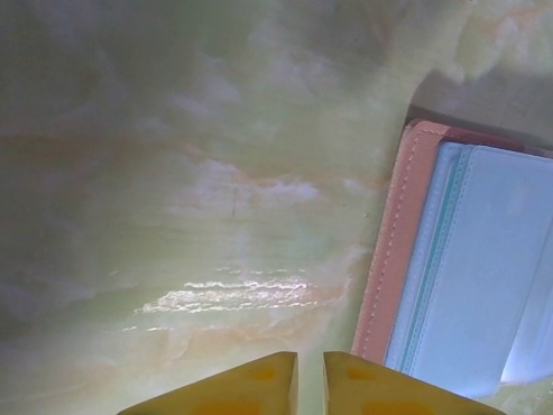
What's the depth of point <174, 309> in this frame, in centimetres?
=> About 11.3cm.
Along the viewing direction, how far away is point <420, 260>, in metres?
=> Around 0.137m.
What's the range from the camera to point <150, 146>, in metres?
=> Around 0.099m.
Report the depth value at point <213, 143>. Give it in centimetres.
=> Roughly 10.5cm.
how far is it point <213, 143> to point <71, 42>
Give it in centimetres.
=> Estimated: 3.5cm.
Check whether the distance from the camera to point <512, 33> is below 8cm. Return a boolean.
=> False
